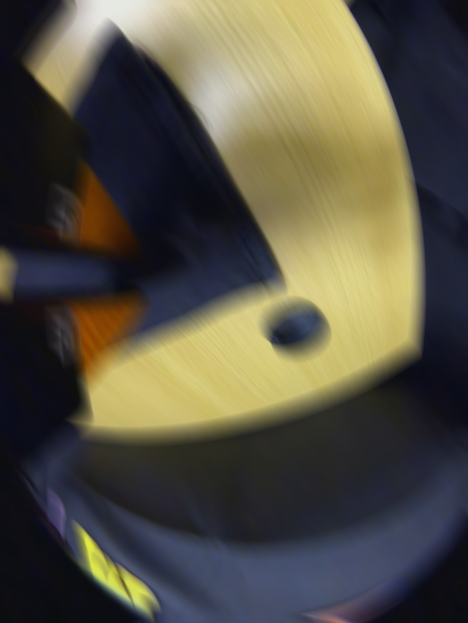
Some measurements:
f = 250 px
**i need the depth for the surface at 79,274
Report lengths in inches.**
Around 5.7 inches

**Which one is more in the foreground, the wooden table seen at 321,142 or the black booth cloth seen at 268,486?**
The wooden table

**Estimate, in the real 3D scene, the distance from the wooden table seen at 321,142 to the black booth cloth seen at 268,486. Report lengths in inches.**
Around 12.4 inches

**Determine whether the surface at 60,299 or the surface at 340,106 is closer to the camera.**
The surface at 60,299

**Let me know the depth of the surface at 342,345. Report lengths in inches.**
Around 8.2 inches

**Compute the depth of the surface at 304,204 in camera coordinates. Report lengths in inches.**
Around 5.0 inches

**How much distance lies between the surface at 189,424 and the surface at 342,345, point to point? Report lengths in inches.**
Around 10.2 inches

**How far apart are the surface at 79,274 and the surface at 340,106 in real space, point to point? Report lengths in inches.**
Around 8.8 inches

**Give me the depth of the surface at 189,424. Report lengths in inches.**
Around 12.8 inches

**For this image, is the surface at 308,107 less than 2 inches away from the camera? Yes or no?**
No

